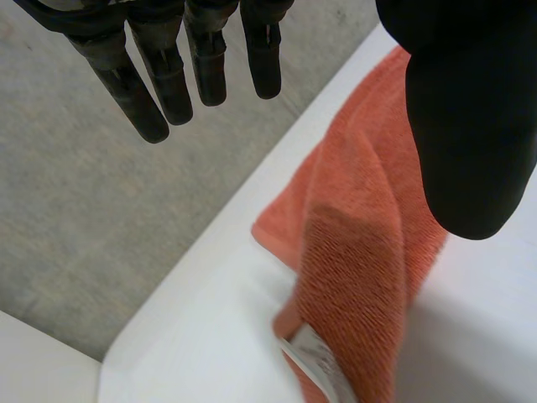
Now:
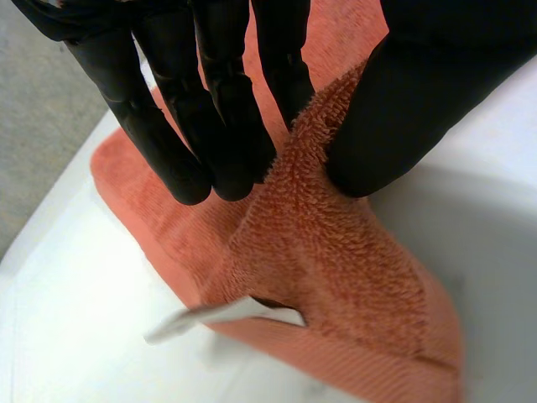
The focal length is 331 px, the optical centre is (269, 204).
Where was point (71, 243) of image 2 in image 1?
[192, 349]
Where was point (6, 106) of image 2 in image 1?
[141, 206]
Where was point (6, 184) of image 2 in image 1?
[126, 275]
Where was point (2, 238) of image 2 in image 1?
[112, 327]
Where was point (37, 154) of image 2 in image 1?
[156, 249]
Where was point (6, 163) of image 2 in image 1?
[130, 256]
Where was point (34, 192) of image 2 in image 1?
[147, 285]
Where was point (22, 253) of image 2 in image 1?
[131, 347]
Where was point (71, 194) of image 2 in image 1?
[187, 292]
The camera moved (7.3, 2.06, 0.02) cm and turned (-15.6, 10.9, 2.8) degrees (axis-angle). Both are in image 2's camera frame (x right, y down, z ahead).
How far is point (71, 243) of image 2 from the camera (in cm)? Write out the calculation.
Match in image 1: (192, 349)
Lens distortion: small
Without the rotation = (192, 349) rotated by (15.6, -10.9, -2.8) degrees = (136, 261)
Shift in x = 136 − 71 = 65 px
Pixels from centre = 136 − 269 = -133 px
Depth = (focal length × move right − pixels from centre × move ahead) ÷ shift = (331 × 7.3 − (-133) × 0.02) ÷ 65 = (2416.3 − (-2.66)) ÷ 65 = 2418.96 ÷ 65 = 37.2 cm
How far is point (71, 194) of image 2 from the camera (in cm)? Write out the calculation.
Match in image 1: (187, 292)
Lens distortion: small
Without the rotation = (187, 292) rotated by (15.6, -10.9, -2.8) degrees = (123, 208)
Shift in x = 123 − 71 = 52 px
Pixels from centre = 123 − 269 = -146 px
Depth = (focal length × move right − pixels from centre × move ahead) ÷ shift = (331 × 7.3 − (-146) × 0.02) ÷ 52 = (2416.3 − (-2.92)) ÷ 52 = 2419.22 ÷ 52 = 46.5 cm
